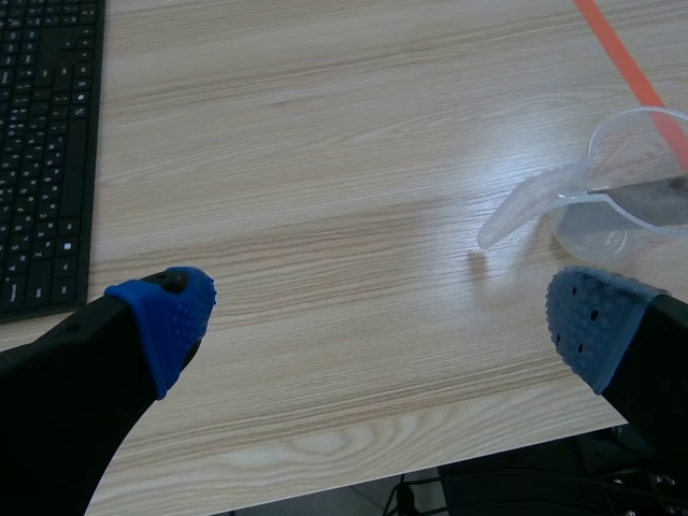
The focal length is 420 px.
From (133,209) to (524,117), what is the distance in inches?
14.41

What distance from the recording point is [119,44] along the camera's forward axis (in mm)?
459

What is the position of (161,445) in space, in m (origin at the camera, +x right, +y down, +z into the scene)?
(-0.129, 0.125, 0.291)

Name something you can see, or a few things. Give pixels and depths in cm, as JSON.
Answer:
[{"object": "cup", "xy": [633, 194], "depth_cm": 31.7}, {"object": "black keyboard", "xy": [43, 140], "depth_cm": 38.9}]

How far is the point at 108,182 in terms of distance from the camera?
384mm

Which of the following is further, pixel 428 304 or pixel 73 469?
pixel 428 304

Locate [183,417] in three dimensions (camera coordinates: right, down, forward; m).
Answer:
(-0.116, 0.108, 0.298)

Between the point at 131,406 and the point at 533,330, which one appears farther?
the point at 533,330

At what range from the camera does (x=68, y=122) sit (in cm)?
40.4

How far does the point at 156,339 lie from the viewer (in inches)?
3.55

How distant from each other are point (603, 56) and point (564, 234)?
0.762ft

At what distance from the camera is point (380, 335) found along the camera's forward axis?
0.315 m

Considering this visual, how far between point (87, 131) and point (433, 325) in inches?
14.42

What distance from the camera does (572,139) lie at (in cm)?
38.2

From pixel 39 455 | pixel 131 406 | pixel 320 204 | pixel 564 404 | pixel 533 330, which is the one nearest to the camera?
pixel 39 455

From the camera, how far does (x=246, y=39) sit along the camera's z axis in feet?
1.489

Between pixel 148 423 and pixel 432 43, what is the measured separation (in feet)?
1.437

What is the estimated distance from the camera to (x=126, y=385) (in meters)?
0.083
